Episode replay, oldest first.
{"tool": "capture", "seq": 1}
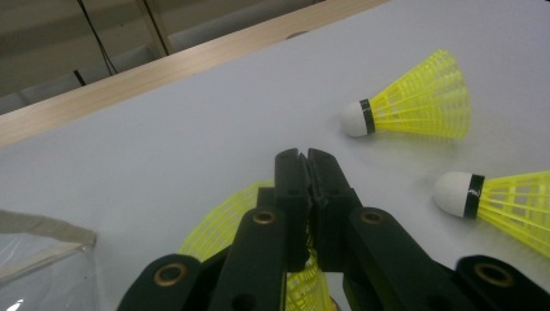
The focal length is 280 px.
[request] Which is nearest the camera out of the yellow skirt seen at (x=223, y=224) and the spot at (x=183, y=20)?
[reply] the yellow skirt seen at (x=223, y=224)
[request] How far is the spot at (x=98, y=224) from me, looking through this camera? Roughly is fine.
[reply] 19 centimeters
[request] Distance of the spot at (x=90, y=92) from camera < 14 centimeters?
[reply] no
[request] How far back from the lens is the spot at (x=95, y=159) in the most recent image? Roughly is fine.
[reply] 23 centimeters
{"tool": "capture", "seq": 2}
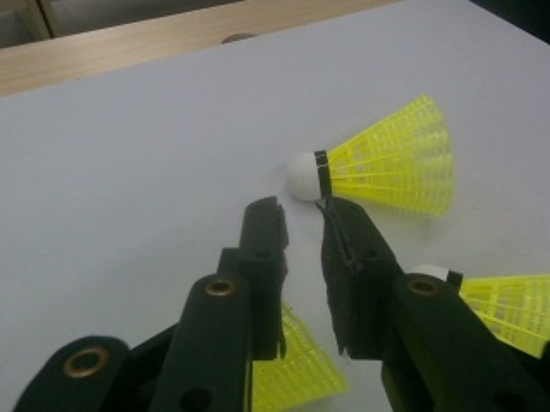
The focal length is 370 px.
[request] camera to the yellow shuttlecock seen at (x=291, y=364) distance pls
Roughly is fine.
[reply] 15 centimeters
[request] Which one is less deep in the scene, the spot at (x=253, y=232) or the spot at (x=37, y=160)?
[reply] the spot at (x=253, y=232)
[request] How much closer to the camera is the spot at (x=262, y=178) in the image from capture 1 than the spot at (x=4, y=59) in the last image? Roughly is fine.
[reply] 10 centimeters
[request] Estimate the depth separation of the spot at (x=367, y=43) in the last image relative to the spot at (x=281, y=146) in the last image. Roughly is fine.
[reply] 9 centimeters
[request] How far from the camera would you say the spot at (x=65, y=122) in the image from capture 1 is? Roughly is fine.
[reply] 30 centimeters
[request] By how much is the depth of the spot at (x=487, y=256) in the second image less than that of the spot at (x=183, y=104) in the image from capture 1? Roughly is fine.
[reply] 7 centimeters
